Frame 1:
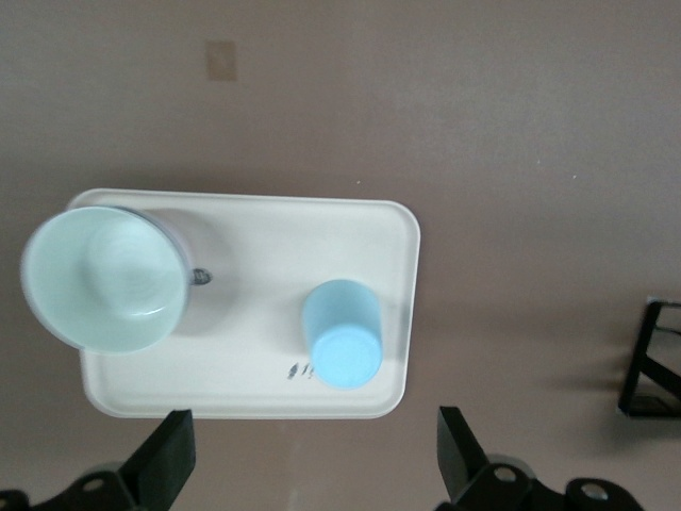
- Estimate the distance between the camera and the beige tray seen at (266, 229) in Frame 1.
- Roughly 14.4 inches
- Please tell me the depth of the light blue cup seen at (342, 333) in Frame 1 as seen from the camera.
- Roughly 12.1 inches
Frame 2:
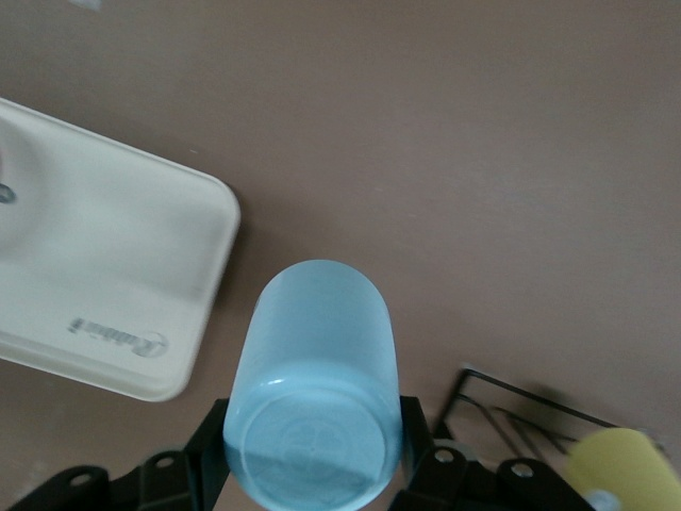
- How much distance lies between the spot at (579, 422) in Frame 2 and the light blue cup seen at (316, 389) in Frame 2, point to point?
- Roughly 16.2 inches
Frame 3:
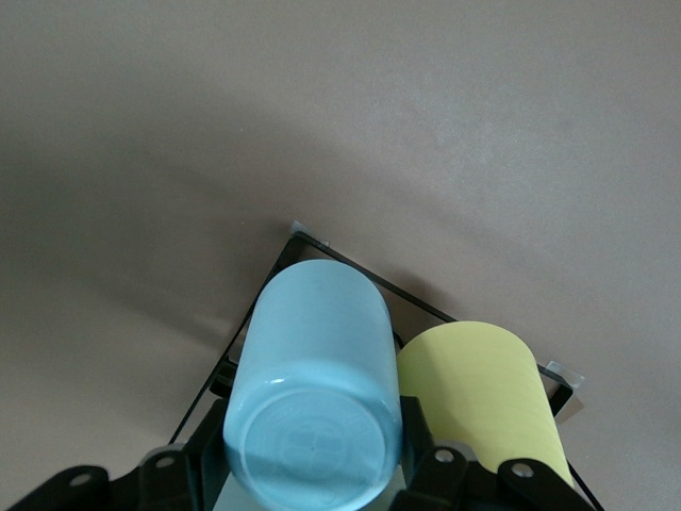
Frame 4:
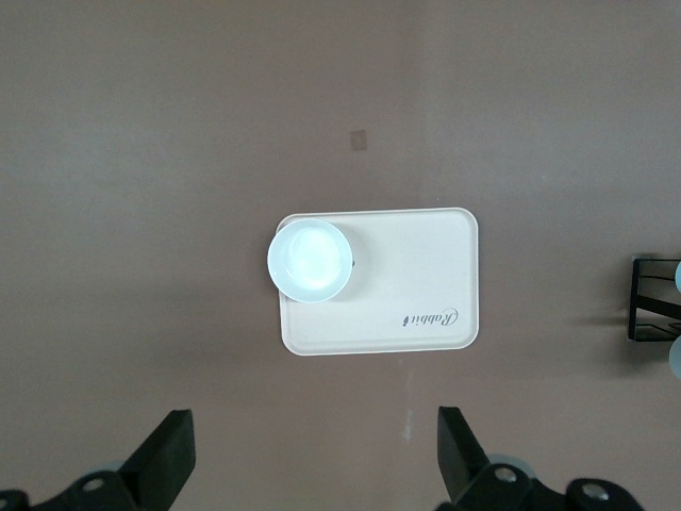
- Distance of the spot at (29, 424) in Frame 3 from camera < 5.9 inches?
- Nope
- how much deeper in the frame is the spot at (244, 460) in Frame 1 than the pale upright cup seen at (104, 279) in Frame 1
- Roughly 3.1 inches
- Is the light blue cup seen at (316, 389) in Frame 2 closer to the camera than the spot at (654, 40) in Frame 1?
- Yep
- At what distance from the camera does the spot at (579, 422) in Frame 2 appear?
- Roughly 16.6 inches
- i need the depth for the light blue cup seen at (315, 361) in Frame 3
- Roughly 5.0 inches
